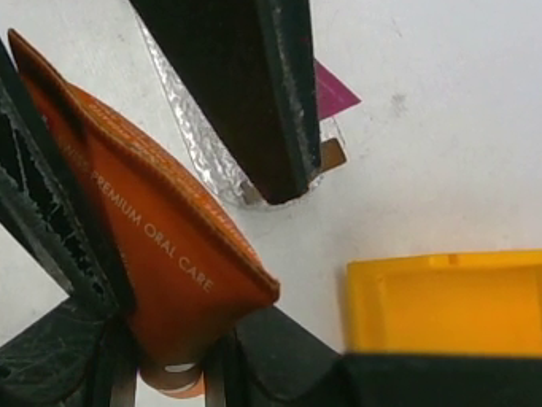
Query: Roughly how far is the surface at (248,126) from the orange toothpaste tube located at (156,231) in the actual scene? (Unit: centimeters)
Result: 3.0 cm.
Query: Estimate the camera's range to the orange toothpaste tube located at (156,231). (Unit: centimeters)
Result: 7.0 cm.
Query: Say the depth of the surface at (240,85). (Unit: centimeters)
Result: 9.0 cm.
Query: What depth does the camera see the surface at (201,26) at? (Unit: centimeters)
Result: 8.9 cm.
